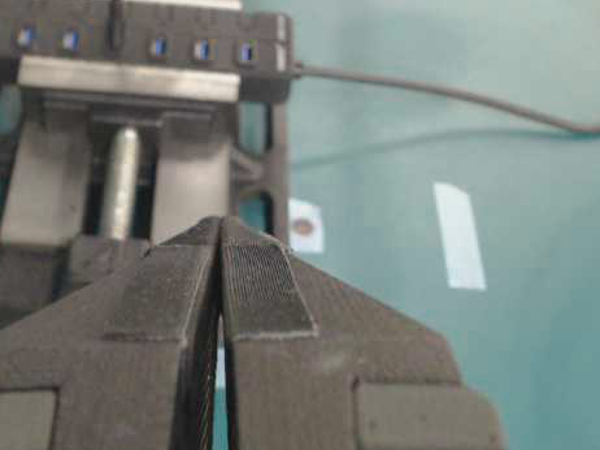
Range to the surface at (438,230) in mm? Leave out the unit.
Answer: 424
Give me the range from the camera to the surface at (1,310). I need it in mm. Leave out the unit.
Answer: 338
What is the distance between the camera and the surface at (495,216) in mm? Leave out the unit.
Answer: 435
I'd like the distance from the camera to the surface at (539,63). I need it in mm. Leave out the unit.
Answer: 510
